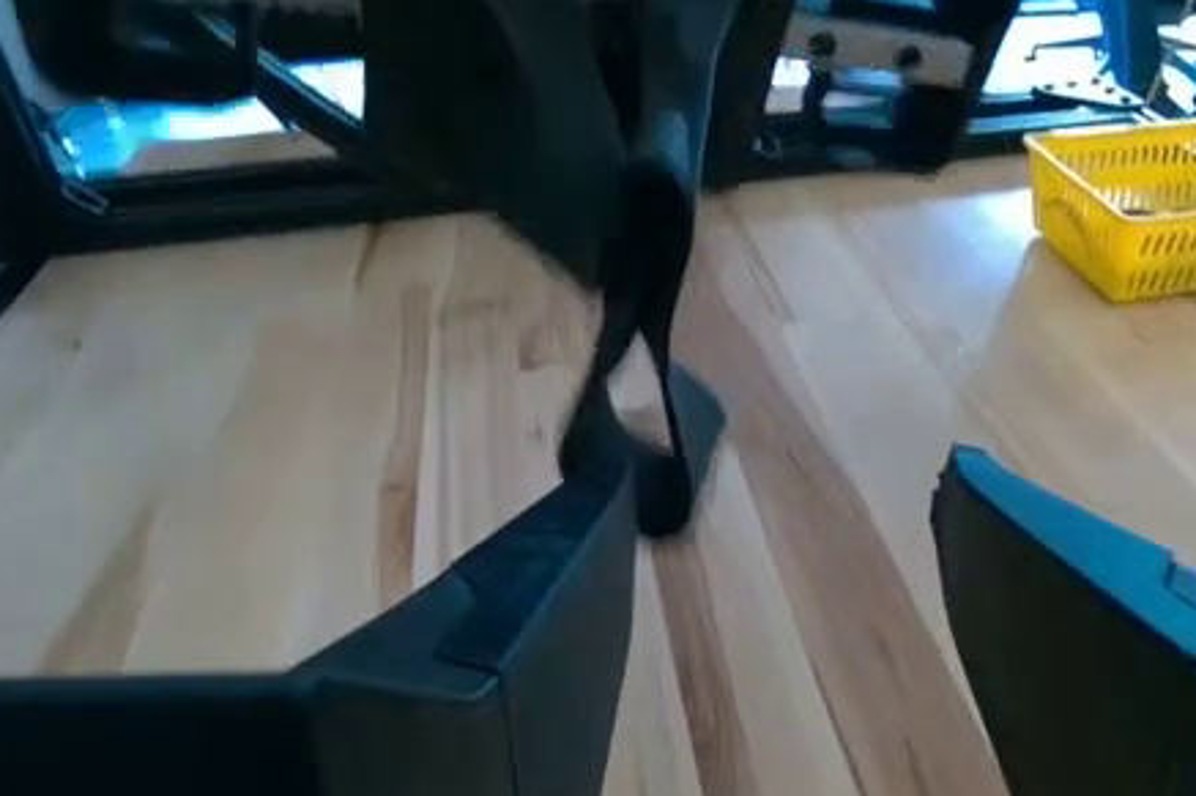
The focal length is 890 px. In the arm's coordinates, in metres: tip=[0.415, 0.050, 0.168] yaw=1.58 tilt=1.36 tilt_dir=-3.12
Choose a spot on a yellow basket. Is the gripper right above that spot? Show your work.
Yellow basket: pixel (1183, 222)
Going straight down, the gripper lands: below the picture
Gap right in the picture ≈ 0.220 m
Gap up in the picture ≈ 0.323 m
Picture right, in the arm's axes = (cos(yaw), sin(yaw)) = (cos(1.58), sin(1.58)) = (-0.009, 1.000)
Picture up, in the arm's axes = (-sin(yaw), cos(yaw)) = (-1.000, -0.009)
Move = gap right × picture right + gap up × picture up = 0.220 × (-0.009, 1.000) + 0.323 × (-1.000, -0.009) = (-0.325, 0.217) m
Goal = tip + move = (0.415, 0.050) + (-0.325, 0.217) = (0.090, 0.267) m
Distance to move = √((-0.325)² + 0.217²) = 0.391 m
Lined up (within 0.02 m)? 0.391 ≥ 0.02, so no
